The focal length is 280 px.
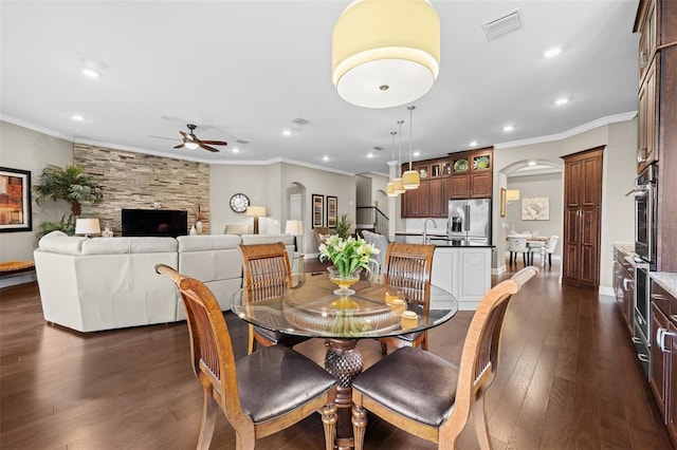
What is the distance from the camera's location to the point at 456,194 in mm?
6734

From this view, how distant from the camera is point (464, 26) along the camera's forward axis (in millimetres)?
2402

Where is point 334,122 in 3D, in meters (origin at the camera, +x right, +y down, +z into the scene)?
(-0.06, -1.78, 4.82)

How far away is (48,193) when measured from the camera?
17.0 feet

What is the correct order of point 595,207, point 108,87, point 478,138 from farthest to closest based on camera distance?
point 478,138
point 595,207
point 108,87

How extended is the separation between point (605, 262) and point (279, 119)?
589 cm

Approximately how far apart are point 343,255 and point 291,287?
0.61 m

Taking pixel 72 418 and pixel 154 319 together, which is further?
pixel 154 319

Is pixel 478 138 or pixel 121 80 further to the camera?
pixel 478 138

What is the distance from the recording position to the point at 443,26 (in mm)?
2395

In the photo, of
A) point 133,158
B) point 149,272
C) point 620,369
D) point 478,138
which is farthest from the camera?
point 133,158

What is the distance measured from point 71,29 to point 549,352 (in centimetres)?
526

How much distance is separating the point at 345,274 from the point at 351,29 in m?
1.35

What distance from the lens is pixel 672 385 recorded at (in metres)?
1.46

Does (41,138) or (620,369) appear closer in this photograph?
(620,369)

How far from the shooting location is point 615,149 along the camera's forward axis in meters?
4.47

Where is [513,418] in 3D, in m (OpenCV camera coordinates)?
(1.07, 1.18, 1.70)

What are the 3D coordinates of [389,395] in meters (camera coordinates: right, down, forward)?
(0.22, 0.73, 1.19)

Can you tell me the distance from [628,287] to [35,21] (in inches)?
237

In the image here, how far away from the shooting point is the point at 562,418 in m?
1.70

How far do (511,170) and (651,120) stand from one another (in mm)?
4871

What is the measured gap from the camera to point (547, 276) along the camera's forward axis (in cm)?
607

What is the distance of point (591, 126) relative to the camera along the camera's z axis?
4746 mm
